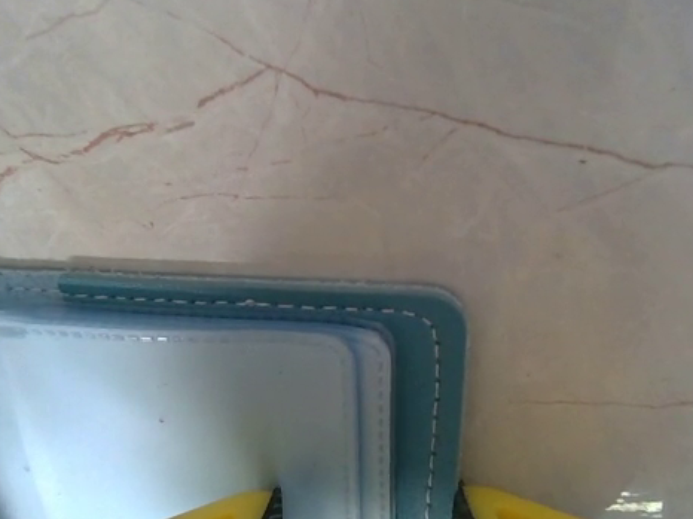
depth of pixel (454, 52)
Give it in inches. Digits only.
2.5
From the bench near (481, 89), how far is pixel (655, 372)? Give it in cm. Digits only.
4.3
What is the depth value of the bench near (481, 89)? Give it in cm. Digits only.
6.5
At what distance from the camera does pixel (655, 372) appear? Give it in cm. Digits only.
7.5
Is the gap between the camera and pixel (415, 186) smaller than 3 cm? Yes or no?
No
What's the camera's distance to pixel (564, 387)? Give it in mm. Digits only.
78
